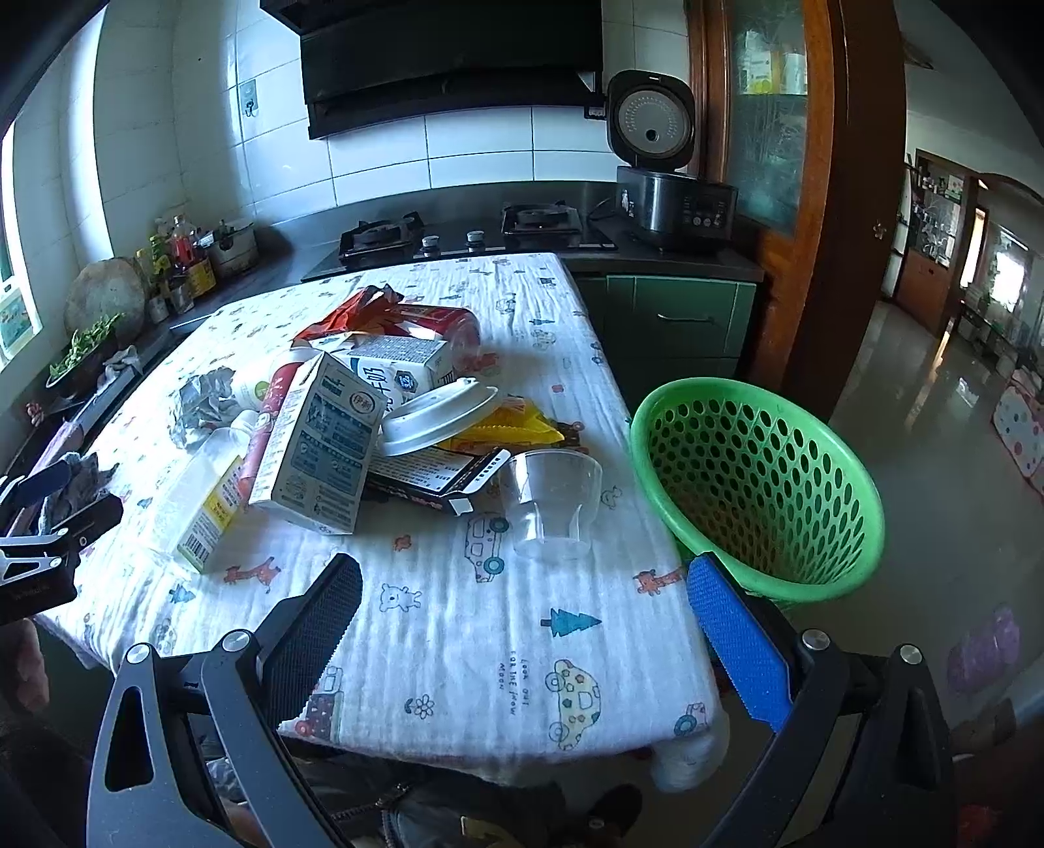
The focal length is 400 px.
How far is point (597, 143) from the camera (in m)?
0.994
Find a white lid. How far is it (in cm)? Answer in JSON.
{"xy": [444, 410], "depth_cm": 24.1}
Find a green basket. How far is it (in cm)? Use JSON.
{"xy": [744, 475], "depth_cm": 44.3}
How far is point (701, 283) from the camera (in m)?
0.800
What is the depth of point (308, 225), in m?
1.088
